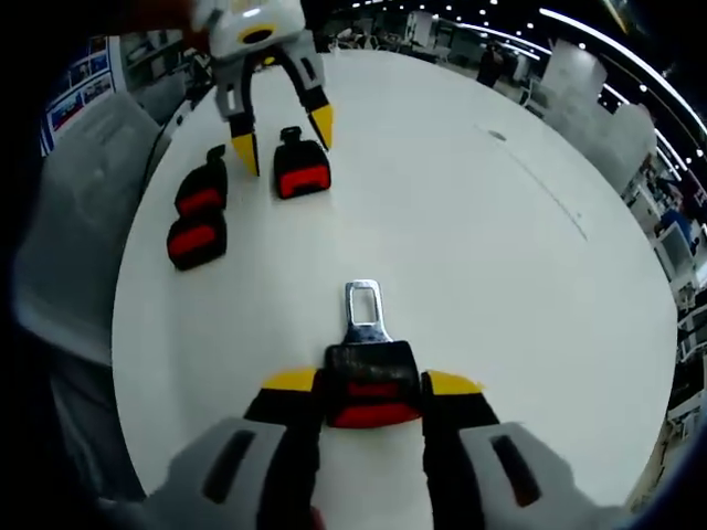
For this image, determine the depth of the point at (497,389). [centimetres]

12.6 cm

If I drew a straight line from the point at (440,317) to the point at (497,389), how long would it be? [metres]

0.069 m

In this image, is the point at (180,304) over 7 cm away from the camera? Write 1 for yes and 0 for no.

1

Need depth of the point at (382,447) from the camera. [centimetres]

10.7 cm

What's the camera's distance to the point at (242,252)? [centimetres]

16.9 cm

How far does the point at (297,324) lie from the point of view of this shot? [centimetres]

14.4 cm

